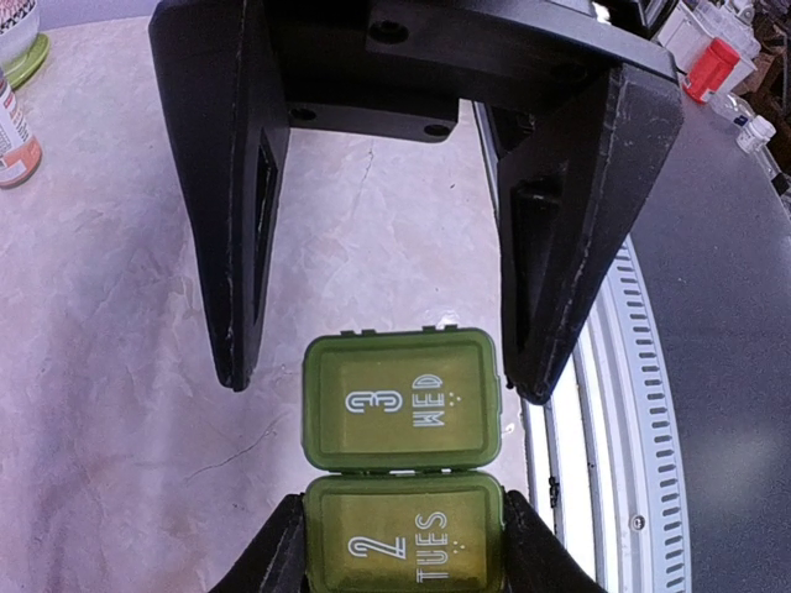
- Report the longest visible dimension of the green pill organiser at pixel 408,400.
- 3.9 cm.
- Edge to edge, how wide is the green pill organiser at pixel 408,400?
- 2.7 cm.
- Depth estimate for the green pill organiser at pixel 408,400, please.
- 8.4 cm.
